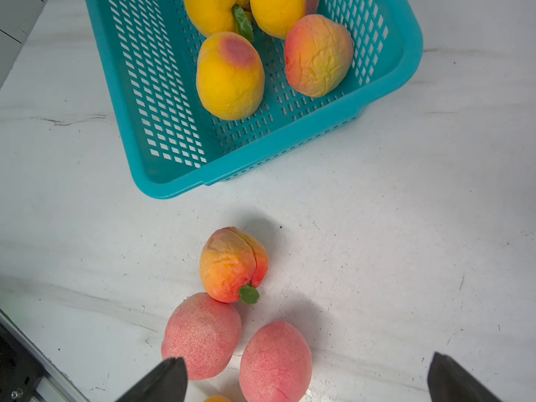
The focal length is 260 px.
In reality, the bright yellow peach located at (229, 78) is 0.069 metres wide.
